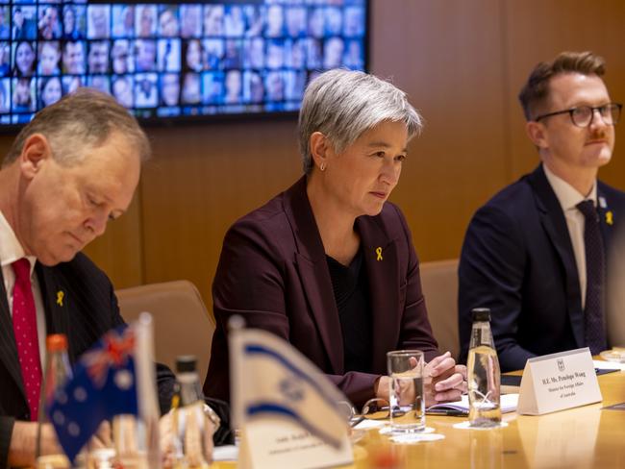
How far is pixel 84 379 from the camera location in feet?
8.52

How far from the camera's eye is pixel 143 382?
99.1 inches

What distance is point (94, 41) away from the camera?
250 inches

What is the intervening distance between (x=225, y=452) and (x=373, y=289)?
1.54 m

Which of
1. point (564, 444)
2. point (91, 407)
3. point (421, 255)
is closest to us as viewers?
point (91, 407)

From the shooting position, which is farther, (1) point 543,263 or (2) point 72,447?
(1) point 543,263

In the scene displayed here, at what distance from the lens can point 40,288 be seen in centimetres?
410

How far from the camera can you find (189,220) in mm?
7085

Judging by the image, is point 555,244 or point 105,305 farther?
point 555,244

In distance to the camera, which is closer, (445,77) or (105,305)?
(105,305)

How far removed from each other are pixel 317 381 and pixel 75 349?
58.9 inches

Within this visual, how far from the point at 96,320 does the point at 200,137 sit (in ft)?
9.41

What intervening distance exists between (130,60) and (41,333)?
2648 millimetres

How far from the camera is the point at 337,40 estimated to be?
7493 millimetres

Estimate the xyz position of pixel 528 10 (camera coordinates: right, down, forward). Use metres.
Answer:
(1.11, -1.16, 8.77)

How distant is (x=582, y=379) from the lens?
4238mm

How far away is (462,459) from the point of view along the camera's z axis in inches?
134

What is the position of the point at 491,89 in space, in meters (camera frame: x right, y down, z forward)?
(0.91, -0.73, 8.62)

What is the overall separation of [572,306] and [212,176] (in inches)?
70.0

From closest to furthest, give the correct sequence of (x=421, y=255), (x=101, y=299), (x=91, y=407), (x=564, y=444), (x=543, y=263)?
(x=91, y=407) → (x=564, y=444) → (x=101, y=299) → (x=543, y=263) → (x=421, y=255)

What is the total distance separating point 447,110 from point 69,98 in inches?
186

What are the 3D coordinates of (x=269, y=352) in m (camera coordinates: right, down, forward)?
(-0.07, 0.18, 2.64)

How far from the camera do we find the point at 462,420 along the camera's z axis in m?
3.98
